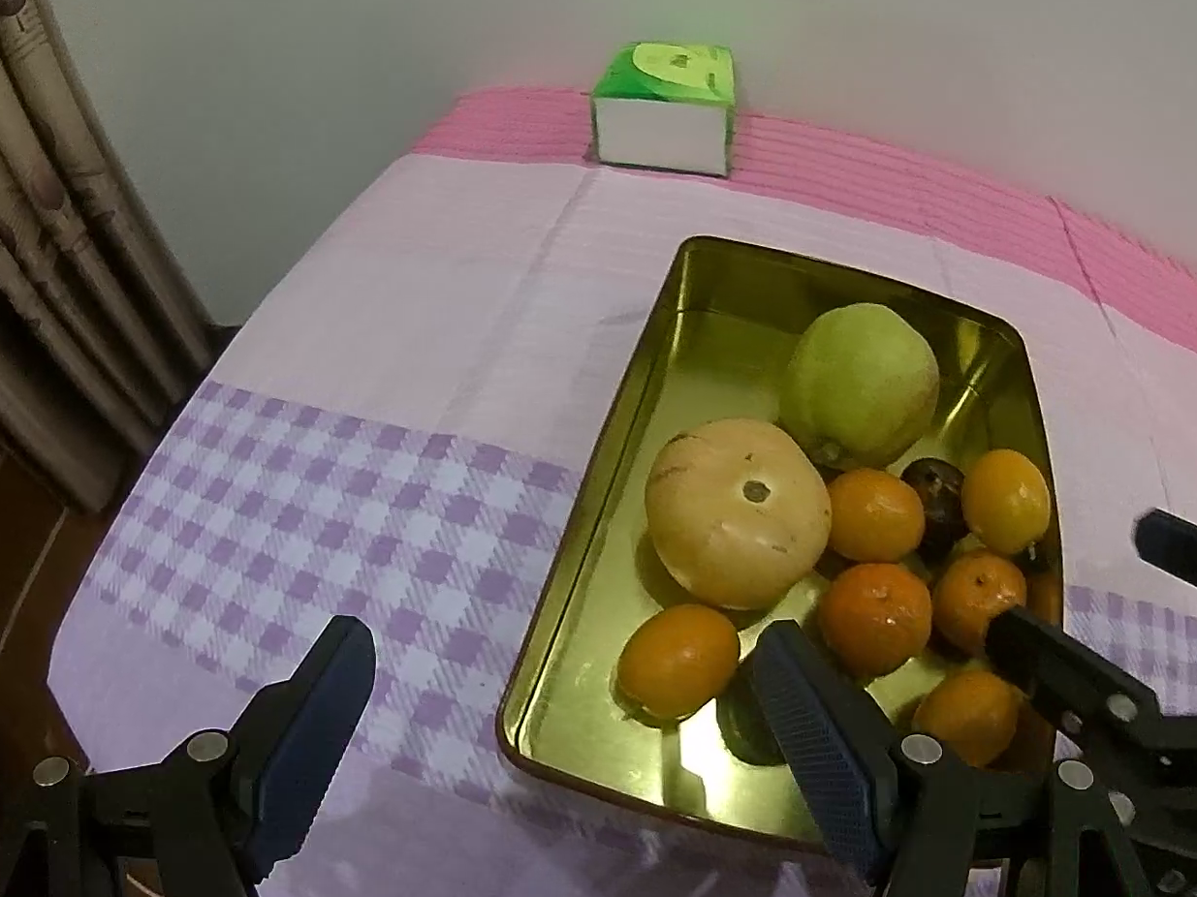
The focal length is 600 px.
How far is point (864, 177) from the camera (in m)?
0.37
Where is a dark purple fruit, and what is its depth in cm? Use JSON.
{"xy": [938, 479], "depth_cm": 20.6}
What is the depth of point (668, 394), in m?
0.27
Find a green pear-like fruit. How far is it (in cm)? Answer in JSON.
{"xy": [863, 380], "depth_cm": 19.9}
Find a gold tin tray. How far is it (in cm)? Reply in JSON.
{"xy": [729, 318], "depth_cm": 29.1}
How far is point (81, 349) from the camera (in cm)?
72.9
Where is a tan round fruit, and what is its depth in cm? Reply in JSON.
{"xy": [734, 497], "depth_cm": 18.2}
